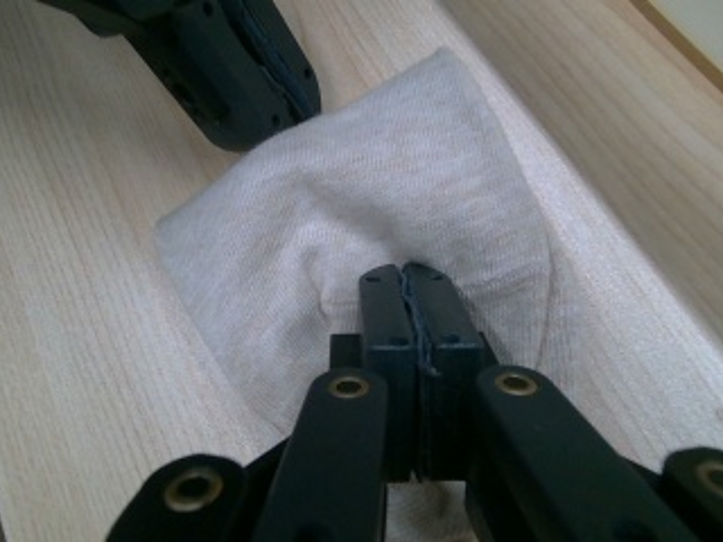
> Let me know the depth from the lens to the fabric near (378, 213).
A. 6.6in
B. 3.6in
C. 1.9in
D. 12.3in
B.
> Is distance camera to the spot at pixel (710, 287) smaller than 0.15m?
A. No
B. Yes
B.
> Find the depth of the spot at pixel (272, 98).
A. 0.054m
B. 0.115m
B.
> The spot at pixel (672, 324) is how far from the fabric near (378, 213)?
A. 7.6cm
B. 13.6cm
A.
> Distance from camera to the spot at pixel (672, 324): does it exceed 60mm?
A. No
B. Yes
B.
